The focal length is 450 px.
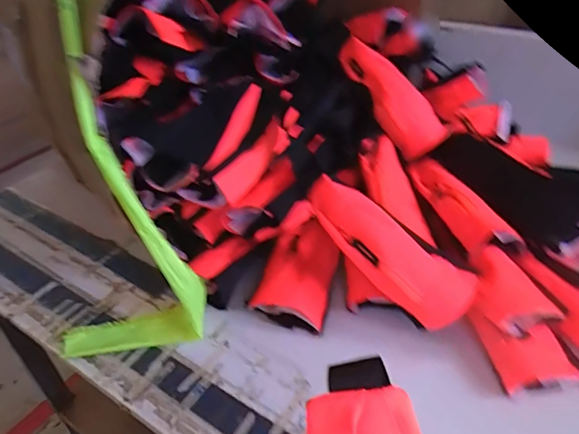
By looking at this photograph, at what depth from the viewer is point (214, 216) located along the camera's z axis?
0.600 metres

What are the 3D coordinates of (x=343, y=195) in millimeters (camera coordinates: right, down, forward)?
(65, -26, 531)

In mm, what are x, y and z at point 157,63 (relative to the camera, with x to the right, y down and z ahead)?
(-201, -234, 681)

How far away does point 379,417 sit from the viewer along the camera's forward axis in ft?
0.975

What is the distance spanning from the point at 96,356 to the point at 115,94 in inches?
12.55

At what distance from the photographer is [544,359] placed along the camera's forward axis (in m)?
0.486

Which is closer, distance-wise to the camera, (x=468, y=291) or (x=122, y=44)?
(x=468, y=291)

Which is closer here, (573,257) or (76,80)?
(76,80)

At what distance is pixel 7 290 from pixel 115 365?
232mm

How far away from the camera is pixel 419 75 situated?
0.887 meters

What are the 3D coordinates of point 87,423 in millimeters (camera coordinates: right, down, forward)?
(-533, 545, 1175)

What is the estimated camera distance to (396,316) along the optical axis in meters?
0.569

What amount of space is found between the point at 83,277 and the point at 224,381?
0.287m

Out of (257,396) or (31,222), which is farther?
(31,222)

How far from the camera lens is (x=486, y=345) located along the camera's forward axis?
20.21 inches

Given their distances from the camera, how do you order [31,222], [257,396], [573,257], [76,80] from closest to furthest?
[76,80] < [257,396] < [573,257] < [31,222]

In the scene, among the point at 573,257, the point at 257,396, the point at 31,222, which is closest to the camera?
the point at 257,396

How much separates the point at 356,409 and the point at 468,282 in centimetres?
29.1

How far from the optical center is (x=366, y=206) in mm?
520

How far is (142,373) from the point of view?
53.4cm

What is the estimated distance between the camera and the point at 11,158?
224.4 centimetres

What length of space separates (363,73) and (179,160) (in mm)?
346

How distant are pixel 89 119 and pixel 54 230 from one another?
15.18 inches
